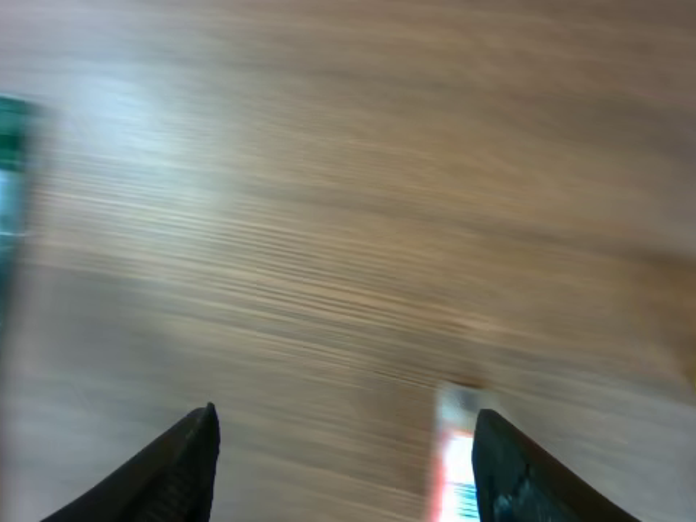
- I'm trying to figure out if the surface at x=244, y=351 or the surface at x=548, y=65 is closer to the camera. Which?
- the surface at x=548, y=65
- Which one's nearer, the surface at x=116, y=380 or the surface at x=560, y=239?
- the surface at x=560, y=239
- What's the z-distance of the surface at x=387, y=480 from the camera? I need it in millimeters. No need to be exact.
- 238 millimetres
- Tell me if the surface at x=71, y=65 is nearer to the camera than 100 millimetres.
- nope
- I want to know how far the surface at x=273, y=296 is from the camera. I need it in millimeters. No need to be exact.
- 239 millimetres
